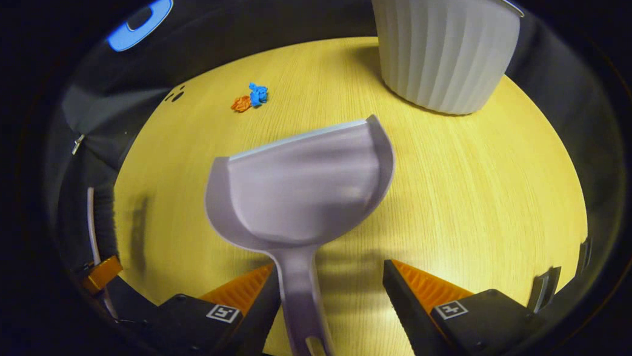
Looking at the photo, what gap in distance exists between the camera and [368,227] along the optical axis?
17.1 centimetres

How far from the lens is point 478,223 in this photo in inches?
5.69

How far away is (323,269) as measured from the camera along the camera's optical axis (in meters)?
0.159

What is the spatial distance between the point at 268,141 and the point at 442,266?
25.9 cm

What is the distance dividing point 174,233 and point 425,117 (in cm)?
39.1

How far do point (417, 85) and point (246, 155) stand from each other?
0.768 feet

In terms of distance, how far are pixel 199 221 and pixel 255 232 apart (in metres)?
0.089

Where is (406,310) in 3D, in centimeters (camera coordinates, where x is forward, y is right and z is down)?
(7.7, 4.9, 8.5)

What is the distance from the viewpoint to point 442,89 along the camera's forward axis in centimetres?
17.5

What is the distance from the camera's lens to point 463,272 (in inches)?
4.97

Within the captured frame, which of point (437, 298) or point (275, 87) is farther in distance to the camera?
point (275, 87)

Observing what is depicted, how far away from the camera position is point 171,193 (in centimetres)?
24.4

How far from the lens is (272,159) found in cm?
21.7

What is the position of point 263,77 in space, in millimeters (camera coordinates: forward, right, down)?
(338, -111, -230)

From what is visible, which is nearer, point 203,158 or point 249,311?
point 249,311

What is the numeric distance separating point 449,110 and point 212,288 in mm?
388

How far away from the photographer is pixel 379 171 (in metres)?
0.188

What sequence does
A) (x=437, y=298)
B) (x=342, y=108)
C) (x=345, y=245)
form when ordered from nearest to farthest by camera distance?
(x=437, y=298) → (x=345, y=245) → (x=342, y=108)

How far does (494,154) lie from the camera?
0.563 feet

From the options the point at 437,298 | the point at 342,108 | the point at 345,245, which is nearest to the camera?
the point at 437,298

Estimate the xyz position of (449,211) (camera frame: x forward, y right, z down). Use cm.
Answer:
(15.9, 13.4, 3.8)

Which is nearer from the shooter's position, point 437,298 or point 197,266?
point 437,298

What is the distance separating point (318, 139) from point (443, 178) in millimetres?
146
